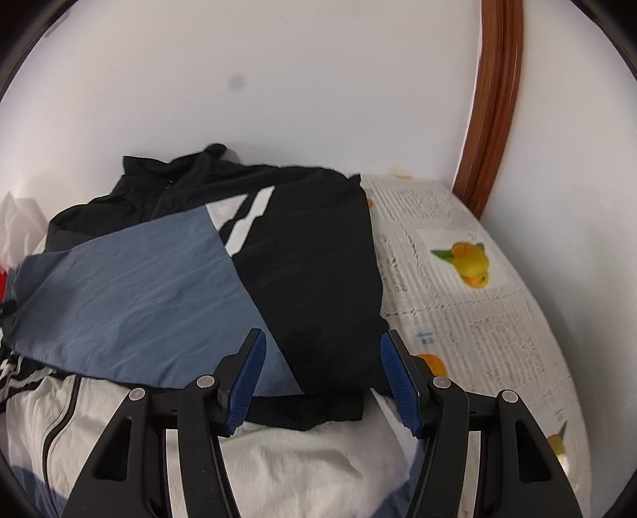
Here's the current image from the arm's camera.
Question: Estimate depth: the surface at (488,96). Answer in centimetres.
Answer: roughly 26.3 centimetres

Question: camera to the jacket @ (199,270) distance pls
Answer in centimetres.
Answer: roughly 20.0 centimetres

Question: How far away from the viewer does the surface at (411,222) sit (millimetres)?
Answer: roughly 302 millimetres

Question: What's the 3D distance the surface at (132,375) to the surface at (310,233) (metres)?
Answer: roughly 0.204 metres

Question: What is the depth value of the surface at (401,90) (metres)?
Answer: roughly 0.316 metres

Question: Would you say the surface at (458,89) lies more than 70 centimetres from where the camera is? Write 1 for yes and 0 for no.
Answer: 0

